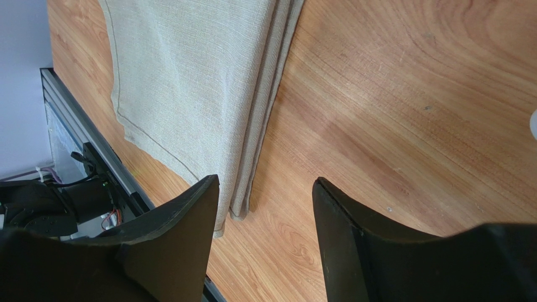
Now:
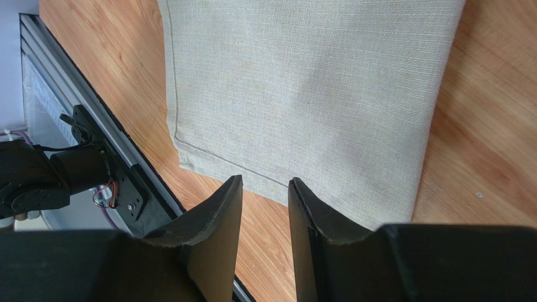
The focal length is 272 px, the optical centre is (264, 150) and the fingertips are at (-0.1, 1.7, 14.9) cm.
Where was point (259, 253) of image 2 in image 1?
[234, 271]
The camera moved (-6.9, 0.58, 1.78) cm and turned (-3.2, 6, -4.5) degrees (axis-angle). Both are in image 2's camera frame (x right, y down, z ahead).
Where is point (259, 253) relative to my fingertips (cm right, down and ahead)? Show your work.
Same point in image 1: (234, 271)
Lens distortion: small
Corrected for the turn = (234, 271) rotated by (3.2, -6, 4.5) degrees = (197, 252)
Shift in x = 197 - 259 = -62 px
Pixels from centre = 197 - 264 = -67 px
Depth = (focal length * move right - pixels from centre * move ahead) / shift = (272 * (-6.9) - (-67) * 1.78) / (-62) = (-1876.8 - (-119.26)) / (-62) = -1757.54 / (-62) = 28.3 cm
Right of the camera = (x - centre x) * depth / focal length = (259 - 264) * 28.3 / 272 = -0.5 cm
Down from the camera = (y - centre y) * depth / focal length = (253 - 150) * 28.3 / 272 = 10.7 cm
Offset = (right, down, depth) - fingertips = (-0.5, 10.7, 28.3) - (-0.1, 1.7, 14.9) = (-0.4, 9.0, 13.4) cm
Between the fingers? no
